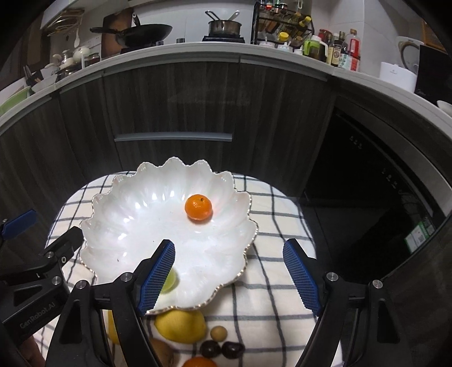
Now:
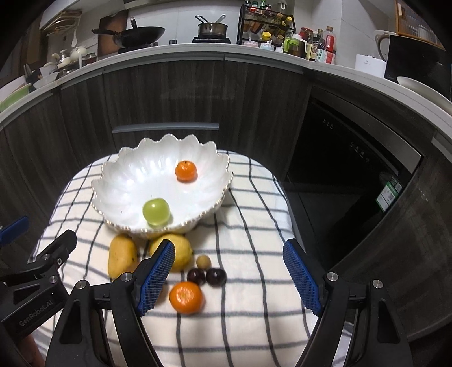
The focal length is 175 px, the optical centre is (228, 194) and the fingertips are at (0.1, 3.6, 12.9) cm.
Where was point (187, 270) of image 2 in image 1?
[200, 342]
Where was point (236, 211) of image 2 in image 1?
[257, 264]
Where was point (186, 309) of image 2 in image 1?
out of view
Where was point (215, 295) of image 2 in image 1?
[231, 365]
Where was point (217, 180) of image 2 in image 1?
[236, 226]
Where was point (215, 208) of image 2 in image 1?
[238, 277]
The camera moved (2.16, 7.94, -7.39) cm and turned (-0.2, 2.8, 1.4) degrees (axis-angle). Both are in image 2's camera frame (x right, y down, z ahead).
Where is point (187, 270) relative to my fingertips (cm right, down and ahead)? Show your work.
In image 1: (200, 342)
Lens distortion: too large to triangulate
Depth ≈ 24.4 cm
Right of the camera ≈ -6.2 cm
Down from the camera ≈ 11.7 cm
Offset = (right, down, depth) - fingertips = (-6.2, 11.7, 24.4) - (0.1, 3.6, 12.9) = (-6.3, 8.1, 11.5) cm
Between the fingers? no
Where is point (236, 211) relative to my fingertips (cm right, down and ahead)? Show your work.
In image 1: (257, 264)
Lens distortion: too large to triangulate
Depth ≈ 34.1 cm
Right of the camera = (x - centre x) * depth / focal length = (236 - 228) * 34.1 / 175 = 1.6 cm
Down from the camera = (y - centre y) * depth / focal length = (211 - 194) * 34.1 / 175 = 3.3 cm
Offset = (right, down, depth) - fingertips = (1.6, 3.3, 34.1) - (0.1, 3.6, 12.9) = (1.5, -0.3, 21.2) cm
Between the fingers? no
